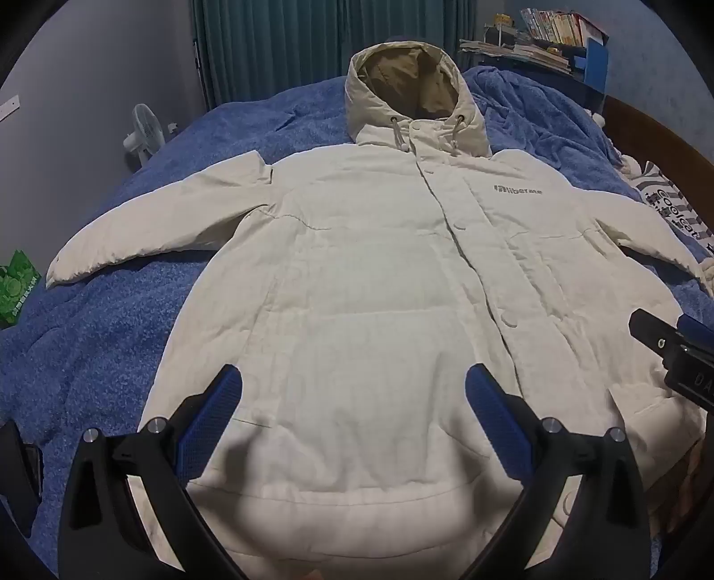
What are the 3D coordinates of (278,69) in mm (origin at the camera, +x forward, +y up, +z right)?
(1618, 1803, -626)

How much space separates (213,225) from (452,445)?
0.305m

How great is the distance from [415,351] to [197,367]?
0.142 metres

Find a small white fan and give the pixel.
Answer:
[143, 130]

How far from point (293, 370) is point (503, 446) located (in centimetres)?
12.2

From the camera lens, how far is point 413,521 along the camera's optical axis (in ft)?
0.297

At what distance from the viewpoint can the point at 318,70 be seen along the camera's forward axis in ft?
5.450

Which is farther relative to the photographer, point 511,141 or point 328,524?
point 511,141

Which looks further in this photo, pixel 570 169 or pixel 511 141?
pixel 511 141

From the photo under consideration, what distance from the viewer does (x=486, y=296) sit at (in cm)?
20.3

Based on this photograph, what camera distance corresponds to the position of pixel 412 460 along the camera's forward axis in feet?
0.370

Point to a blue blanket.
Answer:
[111, 338]

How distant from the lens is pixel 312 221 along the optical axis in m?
0.306

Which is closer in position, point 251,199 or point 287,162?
point 251,199

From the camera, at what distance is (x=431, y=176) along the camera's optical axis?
0.382 m

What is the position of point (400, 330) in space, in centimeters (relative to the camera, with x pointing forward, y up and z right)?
(17.0, -2.4, 2.8)

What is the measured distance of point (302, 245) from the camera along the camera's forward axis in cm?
27.0

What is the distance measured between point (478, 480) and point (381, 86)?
617mm

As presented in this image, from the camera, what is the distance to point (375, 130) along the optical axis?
454 mm

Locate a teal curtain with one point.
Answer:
[277,40]

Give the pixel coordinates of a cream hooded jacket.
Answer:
[357, 277]

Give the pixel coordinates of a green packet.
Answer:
[17, 285]
